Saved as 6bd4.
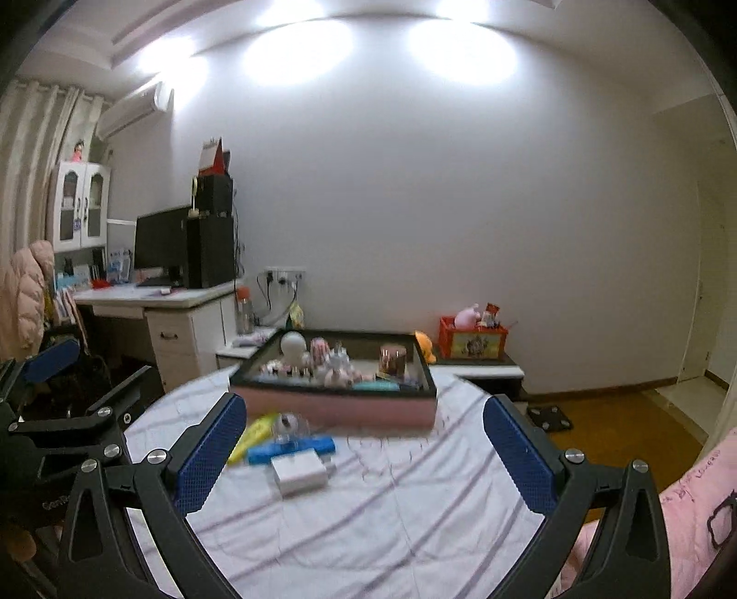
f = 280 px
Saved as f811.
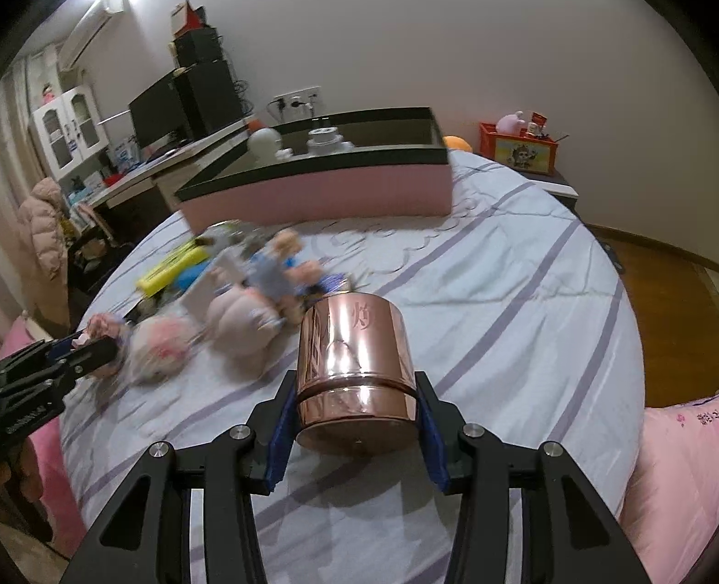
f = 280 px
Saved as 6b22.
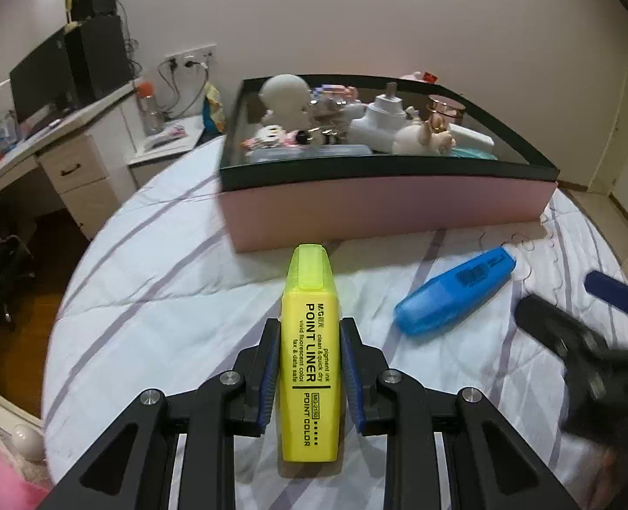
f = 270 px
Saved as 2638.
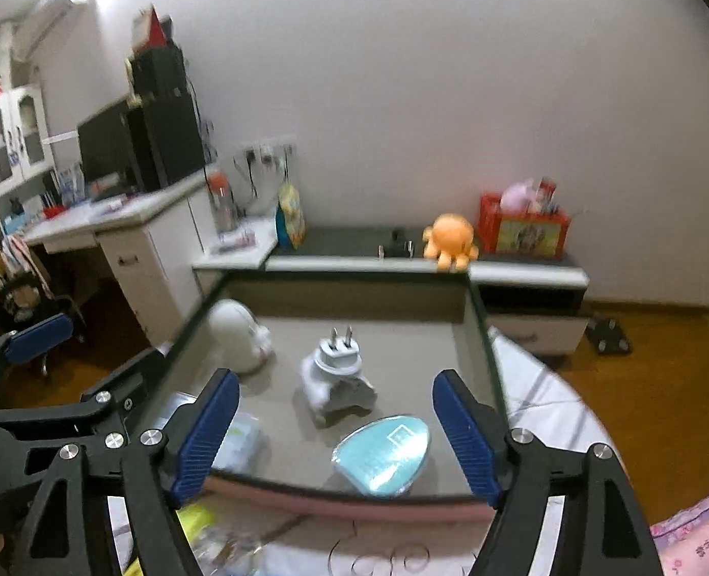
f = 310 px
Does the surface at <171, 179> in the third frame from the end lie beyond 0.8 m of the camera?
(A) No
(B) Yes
(B) Yes

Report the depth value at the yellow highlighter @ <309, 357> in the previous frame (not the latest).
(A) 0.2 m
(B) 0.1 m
(B) 0.1 m

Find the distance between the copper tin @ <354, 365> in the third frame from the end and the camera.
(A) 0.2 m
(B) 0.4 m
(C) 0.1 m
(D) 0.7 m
(C) 0.1 m

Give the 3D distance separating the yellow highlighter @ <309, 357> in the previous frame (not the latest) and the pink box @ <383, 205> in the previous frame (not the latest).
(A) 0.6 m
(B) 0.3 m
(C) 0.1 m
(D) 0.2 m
(C) 0.1 m

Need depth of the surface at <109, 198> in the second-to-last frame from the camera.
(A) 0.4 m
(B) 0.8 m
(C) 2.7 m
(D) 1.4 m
(B) 0.8 m

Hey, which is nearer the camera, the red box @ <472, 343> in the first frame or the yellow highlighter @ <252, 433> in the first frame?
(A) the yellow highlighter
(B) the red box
(A) the yellow highlighter

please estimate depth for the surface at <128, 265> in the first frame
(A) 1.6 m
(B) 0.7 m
(A) 1.6 m

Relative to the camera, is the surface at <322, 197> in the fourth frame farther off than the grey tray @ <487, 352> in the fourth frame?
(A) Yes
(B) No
(A) Yes

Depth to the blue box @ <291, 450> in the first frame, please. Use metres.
0.3 m

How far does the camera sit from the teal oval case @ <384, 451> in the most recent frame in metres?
0.2 m

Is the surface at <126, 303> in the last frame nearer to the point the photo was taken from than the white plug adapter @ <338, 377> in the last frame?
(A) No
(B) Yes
(A) No

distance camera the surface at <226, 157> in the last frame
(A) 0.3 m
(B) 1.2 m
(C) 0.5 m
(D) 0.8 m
(B) 1.2 m

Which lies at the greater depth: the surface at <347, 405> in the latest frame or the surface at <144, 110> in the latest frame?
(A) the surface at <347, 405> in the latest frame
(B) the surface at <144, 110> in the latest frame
(B) the surface at <144, 110> in the latest frame

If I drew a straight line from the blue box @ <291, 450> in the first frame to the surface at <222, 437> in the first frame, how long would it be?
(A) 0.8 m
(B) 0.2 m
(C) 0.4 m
(B) 0.2 m

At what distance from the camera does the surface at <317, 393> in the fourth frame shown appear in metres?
0.2 m

